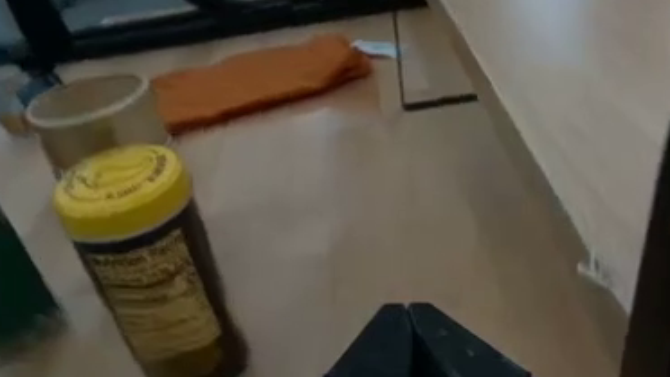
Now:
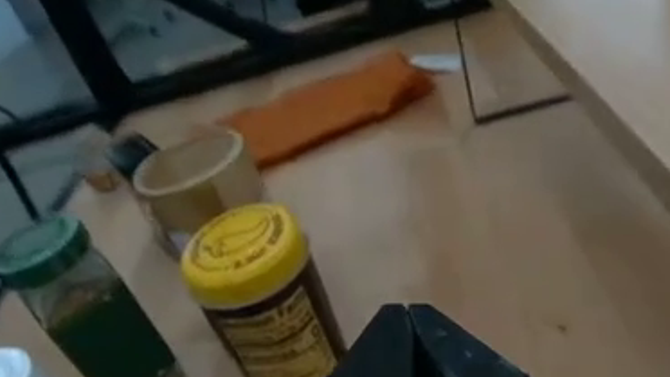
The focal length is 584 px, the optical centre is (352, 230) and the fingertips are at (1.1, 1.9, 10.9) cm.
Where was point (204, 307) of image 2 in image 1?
[74, 241]
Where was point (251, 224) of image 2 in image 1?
[134, 161]
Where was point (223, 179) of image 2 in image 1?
[122, 121]
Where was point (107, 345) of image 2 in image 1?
out of view
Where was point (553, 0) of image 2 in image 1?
out of view
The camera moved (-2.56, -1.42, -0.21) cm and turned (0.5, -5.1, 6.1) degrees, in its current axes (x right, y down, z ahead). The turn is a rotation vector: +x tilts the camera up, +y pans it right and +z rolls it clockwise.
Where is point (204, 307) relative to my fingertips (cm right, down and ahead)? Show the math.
In image 1: (74, 241)
Lens distortion: small
With the camera's turn undone = (74, 241) rotated by (-0.5, 5.1, -6.1) degrees = (138, 271)
Shift in x = 138 - 204 = -66 px
Pixels from centre = 138 - 352 = -214 px
Depth = (focal length * move right - pixels from centre * move ahead) / shift = (584 * (-2.56) - (-214) * (-0.21)) / (-66) = (-1495.04 - 44.94) / (-66) = -1539.98 / (-66) = 23.3 cm
Right of the camera = (x - centre x) * depth / focal length = (204 - 352) * 23.3 / 584 = -5.9 cm
Down from the camera = (y - centre y) * depth / focal length = (307 - 230) * 23.3 / 584 = 3.1 cm
From the fingertips = (right, down, depth) - fingertips = (-5.9, 3.1, 23.3) - (1.1, 1.9, 10.9) = (-7.0, 1.2, 12.4) cm
Is that point where the fingertips would close? no
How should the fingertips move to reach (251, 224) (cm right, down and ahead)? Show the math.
In image 1: (134, 161)
Lens distortion: small
With the camera's turn undone = (134, 161) rotated by (-0.5, 5.1, -6.1) degrees = (186, 188)
Shift in x = 186 - 251 = -65 px
Pixels from centre = 186 - 352 = -166 px
Depth = (focal length * move right - pixels from centre * move ahead) / shift = (584 * (-2.56) - (-166) * (-0.21)) / (-65) = (-1495.04 - 34.86) / (-65) = -1529.9 / (-65) = 23.5 cm
Right of the camera = (x - centre x) * depth / focal length = (251 - 352) * 23.5 / 584 = -4.1 cm
Down from the camera = (y - centre y) * depth / focal length = (224 - 230) * 23.5 / 584 = -0.2 cm
From the fingertips = (right, down, depth) - fingertips = (-4.1, -0.2, 23.5) - (1.1, 1.9, 10.9) = (-5.2, -2.1, 12.6) cm
Is that point where the fingertips would close? no
